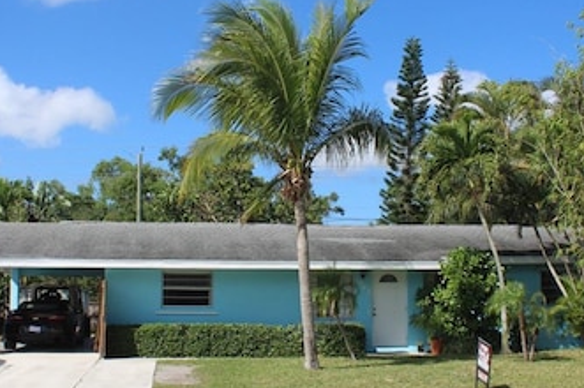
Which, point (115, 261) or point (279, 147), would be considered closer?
point (279, 147)

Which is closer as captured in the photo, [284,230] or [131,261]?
[131,261]

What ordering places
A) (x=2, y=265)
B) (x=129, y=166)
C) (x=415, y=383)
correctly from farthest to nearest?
1. (x=129, y=166)
2. (x=2, y=265)
3. (x=415, y=383)

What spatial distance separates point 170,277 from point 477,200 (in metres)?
8.29

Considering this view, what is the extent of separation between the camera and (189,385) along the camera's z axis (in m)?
16.5

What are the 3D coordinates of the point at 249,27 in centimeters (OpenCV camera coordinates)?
(-81, -318, 1745)

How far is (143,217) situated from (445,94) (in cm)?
2340

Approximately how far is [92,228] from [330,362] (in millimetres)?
9094

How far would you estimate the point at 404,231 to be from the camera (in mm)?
27416

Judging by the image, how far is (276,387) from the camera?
16188mm

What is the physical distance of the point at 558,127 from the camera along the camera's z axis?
18965mm

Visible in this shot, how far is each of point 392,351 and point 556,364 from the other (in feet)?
19.4

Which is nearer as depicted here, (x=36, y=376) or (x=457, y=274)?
(x=36, y=376)

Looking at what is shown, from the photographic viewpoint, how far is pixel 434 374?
1777cm

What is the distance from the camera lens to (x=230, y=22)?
57.3 feet

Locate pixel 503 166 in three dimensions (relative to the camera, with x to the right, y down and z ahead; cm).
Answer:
(482, -62, 2092)

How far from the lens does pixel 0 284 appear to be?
33340 millimetres

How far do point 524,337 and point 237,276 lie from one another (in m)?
7.56

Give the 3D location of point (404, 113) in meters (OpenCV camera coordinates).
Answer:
(6.43, -4.58, 52.23)

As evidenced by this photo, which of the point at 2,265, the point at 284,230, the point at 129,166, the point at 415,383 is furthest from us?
the point at 129,166

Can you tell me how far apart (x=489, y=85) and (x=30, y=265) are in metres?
11.8

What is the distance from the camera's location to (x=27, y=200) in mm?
41886

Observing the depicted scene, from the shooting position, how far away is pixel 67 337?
24.4 meters
